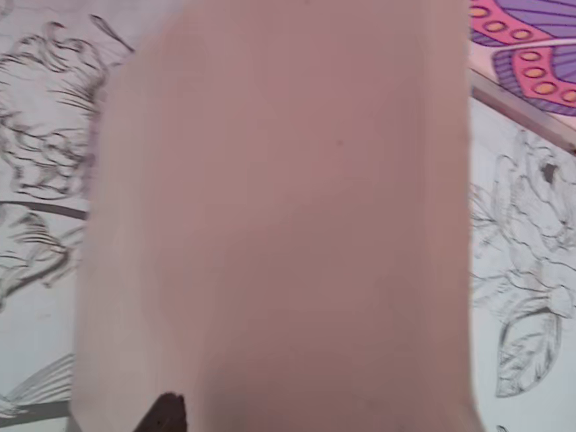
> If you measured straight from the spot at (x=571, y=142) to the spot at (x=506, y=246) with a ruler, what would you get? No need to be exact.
10 centimetres
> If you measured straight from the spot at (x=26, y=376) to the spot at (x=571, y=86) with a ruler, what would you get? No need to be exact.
35 centimetres
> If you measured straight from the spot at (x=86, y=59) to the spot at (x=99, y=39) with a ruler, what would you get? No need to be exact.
1 centimetre
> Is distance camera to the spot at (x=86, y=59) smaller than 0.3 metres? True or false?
True
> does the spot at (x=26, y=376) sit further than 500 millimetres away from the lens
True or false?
False
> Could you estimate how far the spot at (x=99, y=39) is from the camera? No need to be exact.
21 centimetres
